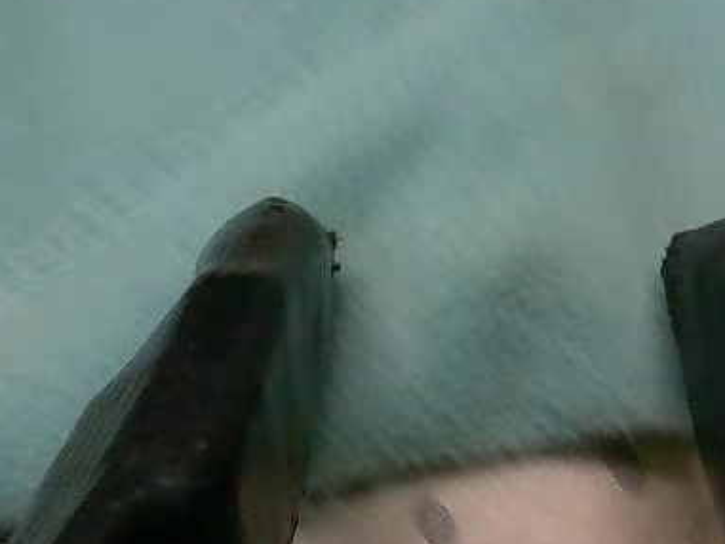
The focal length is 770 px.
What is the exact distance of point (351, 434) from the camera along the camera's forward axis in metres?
0.101

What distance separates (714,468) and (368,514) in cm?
4.2

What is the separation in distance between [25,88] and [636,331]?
11.6cm

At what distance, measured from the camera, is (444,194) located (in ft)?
0.355

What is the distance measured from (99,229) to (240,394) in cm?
6.5

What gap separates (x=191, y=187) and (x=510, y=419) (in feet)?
0.196

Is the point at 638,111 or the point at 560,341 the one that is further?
the point at 638,111

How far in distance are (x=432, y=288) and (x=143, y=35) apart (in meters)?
0.085

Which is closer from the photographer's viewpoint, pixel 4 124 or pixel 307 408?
pixel 307 408

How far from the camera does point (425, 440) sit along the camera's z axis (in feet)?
0.324

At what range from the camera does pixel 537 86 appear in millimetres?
123

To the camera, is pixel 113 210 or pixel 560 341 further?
pixel 113 210

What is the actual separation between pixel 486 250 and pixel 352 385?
2.5cm

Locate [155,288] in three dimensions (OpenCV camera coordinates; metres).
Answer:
(-0.029, 0.002, 0.114)

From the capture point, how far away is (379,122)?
117 mm

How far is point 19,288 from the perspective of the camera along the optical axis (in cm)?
11.5

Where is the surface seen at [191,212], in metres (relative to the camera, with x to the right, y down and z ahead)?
(-0.026, -0.009, 0.120)

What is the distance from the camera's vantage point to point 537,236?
10.1cm

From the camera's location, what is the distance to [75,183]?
129mm

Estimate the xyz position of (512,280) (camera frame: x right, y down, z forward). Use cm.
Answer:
(1.9, 0.1, 9.8)

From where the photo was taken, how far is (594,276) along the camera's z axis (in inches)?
3.90

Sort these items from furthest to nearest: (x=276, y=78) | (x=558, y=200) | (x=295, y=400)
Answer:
(x=276, y=78) → (x=558, y=200) → (x=295, y=400)

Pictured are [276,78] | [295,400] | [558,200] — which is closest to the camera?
[295,400]
